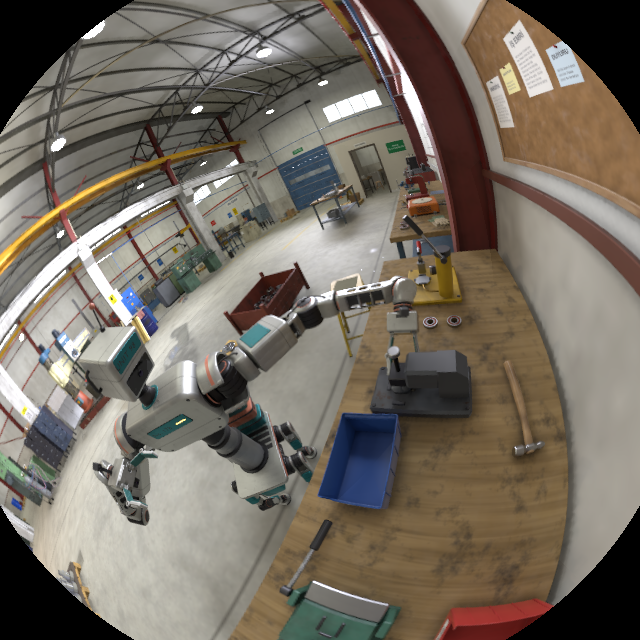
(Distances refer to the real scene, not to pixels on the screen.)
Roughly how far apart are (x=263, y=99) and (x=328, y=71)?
450.1cm

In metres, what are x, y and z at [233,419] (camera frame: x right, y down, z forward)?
(-0.455, 0.524, 1.034)

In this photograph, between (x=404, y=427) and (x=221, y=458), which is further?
(x=221, y=458)

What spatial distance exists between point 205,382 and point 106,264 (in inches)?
692.02

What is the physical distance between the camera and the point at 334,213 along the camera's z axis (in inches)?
236.41

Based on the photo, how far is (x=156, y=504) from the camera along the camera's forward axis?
1317 mm

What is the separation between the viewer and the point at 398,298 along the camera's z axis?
668 millimetres

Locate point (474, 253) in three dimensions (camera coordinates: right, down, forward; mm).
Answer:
(911, -392, 1055)

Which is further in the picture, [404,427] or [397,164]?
[397,164]

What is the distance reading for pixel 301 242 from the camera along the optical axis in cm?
607.0

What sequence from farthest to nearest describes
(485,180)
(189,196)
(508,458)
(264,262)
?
(189,196)
(264,262)
(485,180)
(508,458)

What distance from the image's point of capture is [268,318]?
773 mm

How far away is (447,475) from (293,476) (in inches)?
51.65

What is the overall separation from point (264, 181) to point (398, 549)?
15626mm

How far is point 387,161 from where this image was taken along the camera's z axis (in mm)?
6776

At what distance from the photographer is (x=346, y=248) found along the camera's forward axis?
4313 millimetres

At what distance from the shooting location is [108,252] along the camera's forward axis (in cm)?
999.7

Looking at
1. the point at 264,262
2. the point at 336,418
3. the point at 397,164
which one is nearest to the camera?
the point at 336,418

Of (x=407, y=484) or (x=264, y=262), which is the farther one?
(x=264, y=262)

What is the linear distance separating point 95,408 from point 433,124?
800.5cm

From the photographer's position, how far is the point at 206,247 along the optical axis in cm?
903.5

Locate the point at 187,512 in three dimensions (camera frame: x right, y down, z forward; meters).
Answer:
(-1.209, 1.756, 1.229)

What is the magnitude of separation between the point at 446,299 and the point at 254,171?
13936 mm
